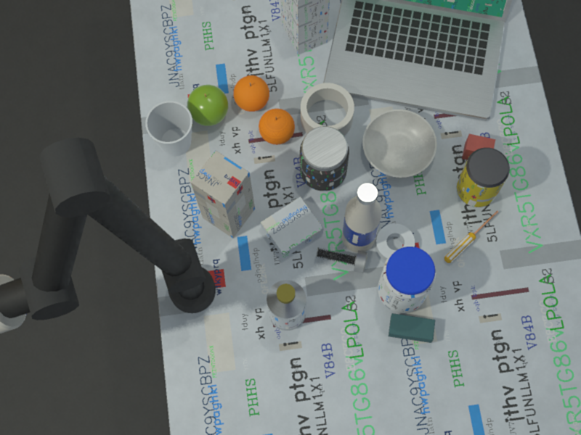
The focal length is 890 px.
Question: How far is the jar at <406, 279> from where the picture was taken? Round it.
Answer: 1.4m

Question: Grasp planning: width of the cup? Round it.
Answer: 0.1m

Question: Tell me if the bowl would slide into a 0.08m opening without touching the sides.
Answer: No

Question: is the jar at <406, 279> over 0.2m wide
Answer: No

